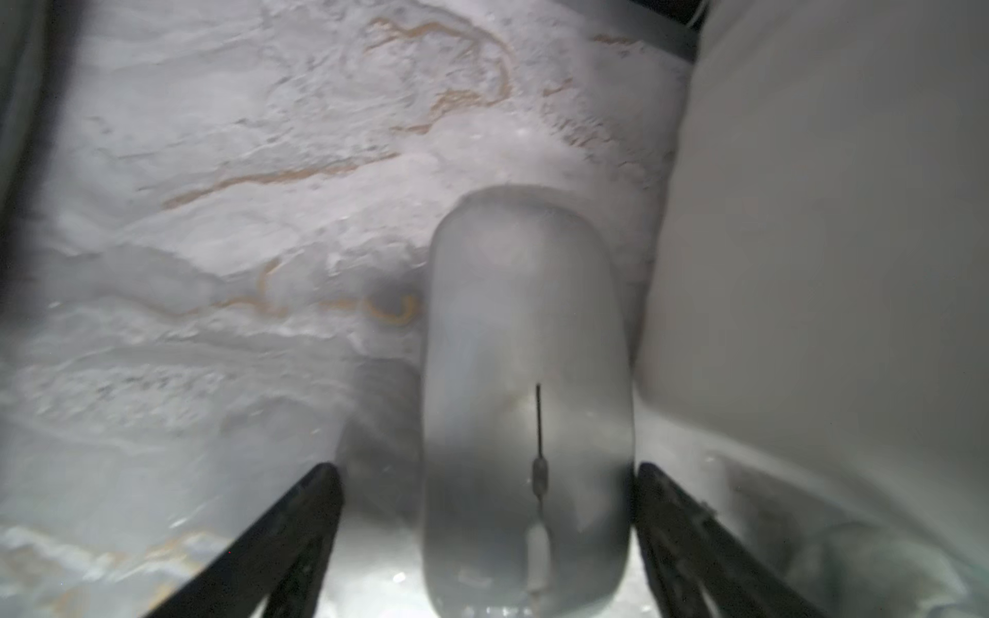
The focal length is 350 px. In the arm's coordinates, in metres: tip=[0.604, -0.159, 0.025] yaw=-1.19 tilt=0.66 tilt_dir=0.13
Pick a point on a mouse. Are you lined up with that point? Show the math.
Mouse: at (527, 402)
Going straight down, the gripper lands at: (489, 494)
Error right in the image ≈ 0.007 m
Error up in the image ≈ 0.024 m
Image right, in the arm's axes = (cos(yaw), sin(yaw)) = (cos(-1.19), sin(-1.19)) = (0.372, -0.928)
Image up, in the arm's axes = (-sin(yaw), cos(yaw)) = (0.928, 0.372)
Move = error right × image right + error up × image up = 0.007 × (0.372, -0.928) + 0.024 × (0.928, 0.372) = (0.025, 0.002) m
Target = tip + move = (0.604, -0.159) + (0.025, 0.002) = (0.629, -0.157) m
Distance to move = √(0.025² + 0.002²) = 0.025 m
Lined up (within 0.02 m)? 0.025 ≥ 0.02, so no
